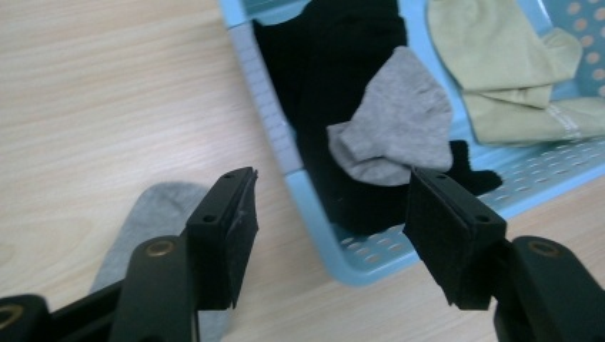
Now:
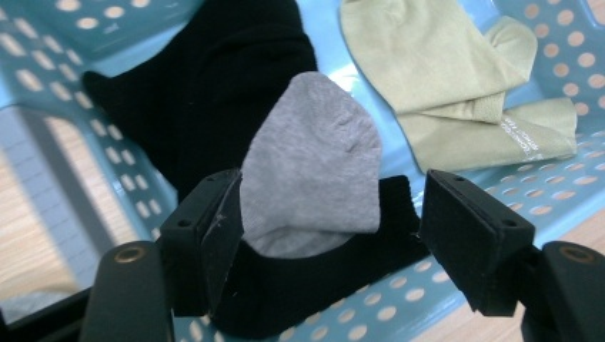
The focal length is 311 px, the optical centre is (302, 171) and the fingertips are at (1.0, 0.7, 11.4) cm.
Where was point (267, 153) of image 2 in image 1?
[376, 97]
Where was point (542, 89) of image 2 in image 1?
[580, 90]
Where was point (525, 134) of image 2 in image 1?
[568, 117]
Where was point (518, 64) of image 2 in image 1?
[565, 64]
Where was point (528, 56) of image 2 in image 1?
[574, 60]
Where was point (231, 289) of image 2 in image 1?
[336, 196]
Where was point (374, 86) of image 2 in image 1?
[448, 67]
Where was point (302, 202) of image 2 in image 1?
[396, 139]
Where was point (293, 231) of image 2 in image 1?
[383, 163]
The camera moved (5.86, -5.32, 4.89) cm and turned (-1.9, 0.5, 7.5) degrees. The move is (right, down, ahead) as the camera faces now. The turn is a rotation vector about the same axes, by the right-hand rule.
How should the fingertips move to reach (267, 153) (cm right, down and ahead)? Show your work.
Same point in image 1: (376, 97)
Lens distortion: small
With the camera's turn undone = (376, 97) rotated by (1.9, -0.5, -7.5) degrees = (363, 77)
Shift in x = 363 - 267 = 96 px
Pixels from centre = 363 - 302 = 61 px
Depth = (focal length · move right - pixels from centre · move ahead) / shift = (311 · 5.86 - 61 · 4.89) / 96 = (1822.46 - 298.29) / 96 = 1524.17 / 96 = 15.9 cm
Right of the camera = (x - centre x) · depth / focal length = (267 - 302) · 15.9 / 311 = -1.8 cm
Down from the camera = (y - centre y) · depth / focal length = (153 - 171) · 15.9 / 311 = -0.9 cm
From the fingertips = (right, down, depth) - fingertips = (-1.8, -0.9, 15.9) - (1.0, 0.7, 11.4) = (-2.8, -1.6, 4.5) cm
If I closed now, would that point be between the fingertips? no
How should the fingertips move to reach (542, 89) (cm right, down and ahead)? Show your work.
Same point in image 1: (580, 90)
Lens distortion: small
With the camera's turn undone = (580, 90) rotated by (1.9, -0.5, -7.5) degrees = (565, 44)
Shift in y = 44 - 89 = -45 px
Pixels from centre = 44 - 171 = -127 px
Depth = (focal length · move down - pixels from centre · move ahead) / shift = (311 · (-5.32) - (-127) · 4.89) / (-45) = (-1654.52 - (-621.03)) / (-45) = -1033.49 / (-45) = 23.0 cm
Right of the camera ≈ 18.0 cm
Down from the camera ≈ -6.1 cm
From the fingertips = (right, down, depth) - fingertips = (18.0, -6.1, 23.0) - (1.0, 0.7, 11.4) = (17.0, -6.8, 11.6) cm
If I closed now, would that point be between the fingertips? no
